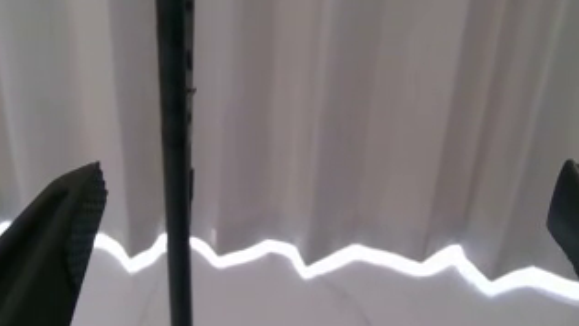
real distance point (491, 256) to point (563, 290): 0.183 m
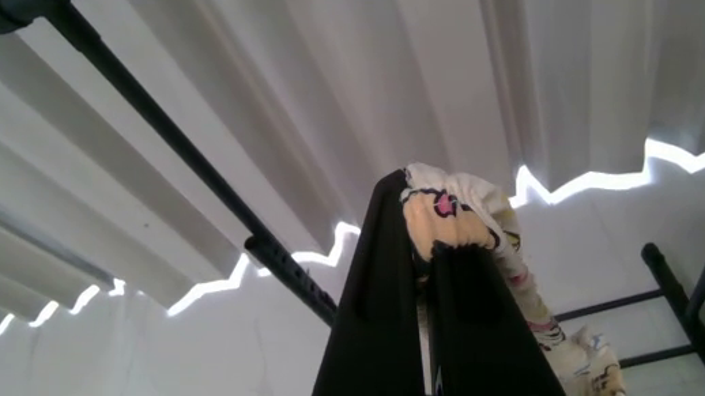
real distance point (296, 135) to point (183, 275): 0.691 m
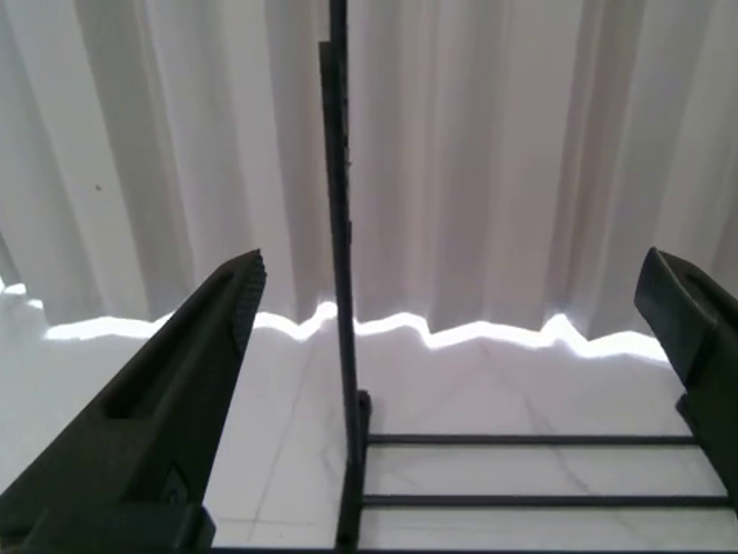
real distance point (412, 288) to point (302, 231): 0.302 m
